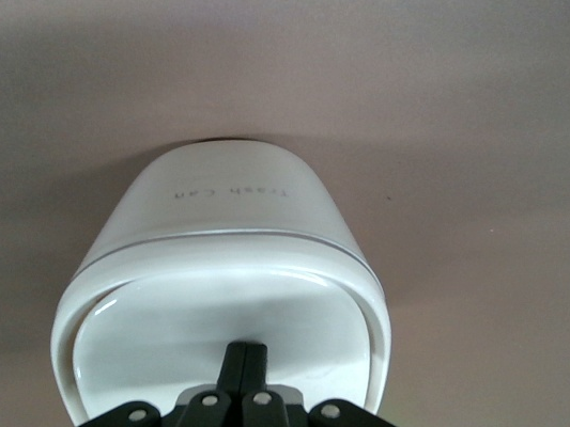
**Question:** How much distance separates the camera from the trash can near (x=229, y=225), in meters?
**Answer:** 0.153 meters

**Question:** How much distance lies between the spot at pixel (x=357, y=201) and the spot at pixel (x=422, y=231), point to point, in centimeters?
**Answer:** 5.7 centimeters

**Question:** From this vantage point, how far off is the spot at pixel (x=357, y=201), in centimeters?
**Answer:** 28.1 centimeters

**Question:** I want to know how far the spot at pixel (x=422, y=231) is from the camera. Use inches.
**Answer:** 11.7 inches

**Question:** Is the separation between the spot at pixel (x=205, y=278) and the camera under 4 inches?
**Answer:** no

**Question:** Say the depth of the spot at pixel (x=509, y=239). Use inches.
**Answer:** 12.2 inches

